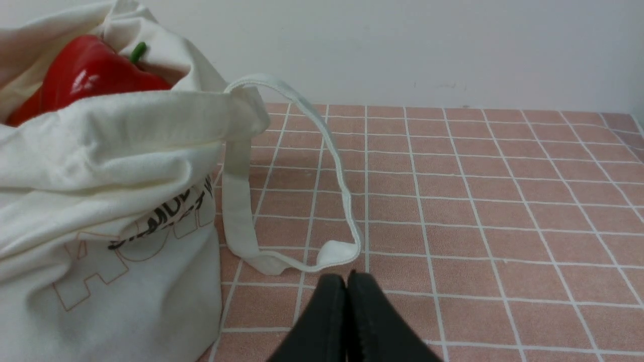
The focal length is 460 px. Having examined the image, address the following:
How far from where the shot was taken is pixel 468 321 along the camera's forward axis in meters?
0.31

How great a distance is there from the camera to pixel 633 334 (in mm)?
304

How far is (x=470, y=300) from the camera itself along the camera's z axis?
0.32 metres

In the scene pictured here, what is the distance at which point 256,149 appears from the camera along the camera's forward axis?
475 millimetres

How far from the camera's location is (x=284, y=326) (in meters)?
0.30

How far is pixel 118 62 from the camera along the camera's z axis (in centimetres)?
27.0
